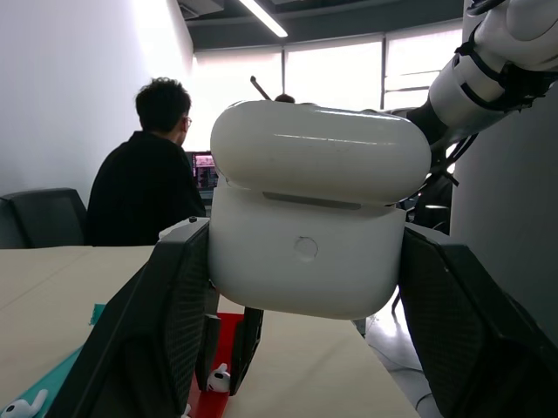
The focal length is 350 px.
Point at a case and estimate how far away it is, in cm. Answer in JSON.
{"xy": [309, 236], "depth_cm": 8.4}
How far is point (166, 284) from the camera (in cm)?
6.5
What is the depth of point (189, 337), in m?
0.073
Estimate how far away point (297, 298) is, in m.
0.085
